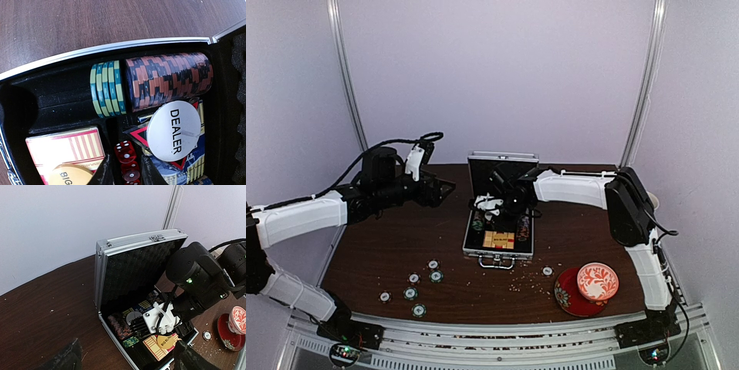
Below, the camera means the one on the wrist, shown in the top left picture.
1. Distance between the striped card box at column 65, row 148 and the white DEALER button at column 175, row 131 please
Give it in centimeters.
8.4 centimeters.
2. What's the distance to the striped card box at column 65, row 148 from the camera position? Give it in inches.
3.4 inches.
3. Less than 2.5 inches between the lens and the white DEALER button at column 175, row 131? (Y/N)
N.
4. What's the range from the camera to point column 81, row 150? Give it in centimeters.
9.0 centimeters.
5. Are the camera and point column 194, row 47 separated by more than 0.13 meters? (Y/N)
N.
